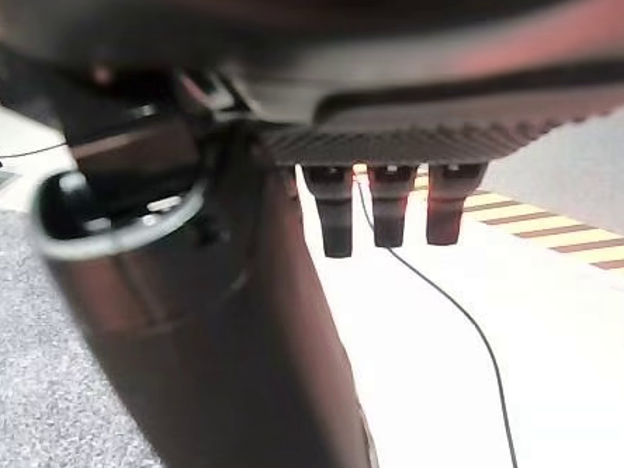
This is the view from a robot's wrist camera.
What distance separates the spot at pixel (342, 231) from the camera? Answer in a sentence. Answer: The distance between the lens and the spot at pixel (342, 231) is 152mm.
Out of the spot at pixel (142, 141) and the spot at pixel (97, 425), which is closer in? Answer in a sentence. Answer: Comparing the spot at pixel (142, 141) with the spot at pixel (97, 425), the nearer to the camera is the spot at pixel (142, 141).
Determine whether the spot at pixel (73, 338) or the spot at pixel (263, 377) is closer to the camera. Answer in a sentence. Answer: Of the spot at pixel (73, 338) and the spot at pixel (263, 377), nearest the camera position is the spot at pixel (263, 377).
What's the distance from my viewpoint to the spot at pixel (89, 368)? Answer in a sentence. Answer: The z-distance from the camera to the spot at pixel (89, 368) is 638mm.
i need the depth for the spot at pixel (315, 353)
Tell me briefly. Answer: The depth of the spot at pixel (315, 353) is 70mm.
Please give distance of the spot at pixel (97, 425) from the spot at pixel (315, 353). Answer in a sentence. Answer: The spot at pixel (315, 353) lies at a distance from the spot at pixel (97, 425) of about 601mm.
